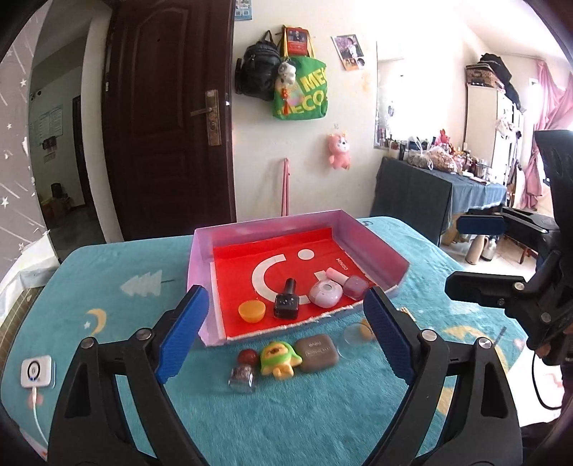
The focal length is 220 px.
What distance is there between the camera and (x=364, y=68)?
1.158 metres

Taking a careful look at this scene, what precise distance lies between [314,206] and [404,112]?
107.0cm

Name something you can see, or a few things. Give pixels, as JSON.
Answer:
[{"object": "red-capped small glass bottle", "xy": [244, 372]}]

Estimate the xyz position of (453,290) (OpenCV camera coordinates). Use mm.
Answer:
(99, 36, 98)

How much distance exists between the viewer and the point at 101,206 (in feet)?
3.582

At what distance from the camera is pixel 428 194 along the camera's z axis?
111.2 centimetres

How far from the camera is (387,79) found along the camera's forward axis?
48.46 inches

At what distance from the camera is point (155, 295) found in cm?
31.7

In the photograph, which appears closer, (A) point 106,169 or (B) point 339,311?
(B) point 339,311

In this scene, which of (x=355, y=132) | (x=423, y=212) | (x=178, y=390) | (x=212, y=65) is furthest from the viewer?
(x=355, y=132)

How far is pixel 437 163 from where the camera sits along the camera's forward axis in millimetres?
1236

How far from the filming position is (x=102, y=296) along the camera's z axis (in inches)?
11.44

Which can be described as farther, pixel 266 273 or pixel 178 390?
pixel 266 273

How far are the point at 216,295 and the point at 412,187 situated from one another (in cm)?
134.8

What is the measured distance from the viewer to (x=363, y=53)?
109.3 centimetres

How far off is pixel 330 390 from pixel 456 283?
0.184 meters

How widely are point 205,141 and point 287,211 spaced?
0.733 meters

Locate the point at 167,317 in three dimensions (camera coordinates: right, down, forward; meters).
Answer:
(-0.050, 0.038, 0.079)
